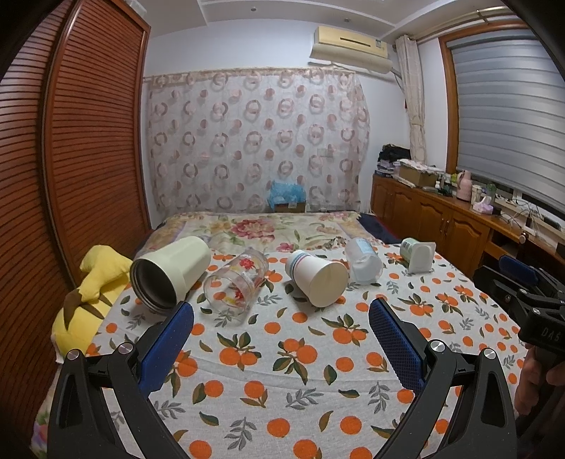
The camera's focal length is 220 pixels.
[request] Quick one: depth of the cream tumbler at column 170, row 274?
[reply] Approximately 24.9 cm.
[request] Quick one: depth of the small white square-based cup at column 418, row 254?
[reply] Approximately 36.7 cm.
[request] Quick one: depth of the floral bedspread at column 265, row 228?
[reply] Approximately 132.2 cm.
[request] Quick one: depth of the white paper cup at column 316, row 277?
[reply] Approximately 27.9 cm.
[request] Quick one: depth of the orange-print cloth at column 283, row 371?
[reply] Approximately 20.6 cm.
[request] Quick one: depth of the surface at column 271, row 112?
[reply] Approximately 186.9 cm.
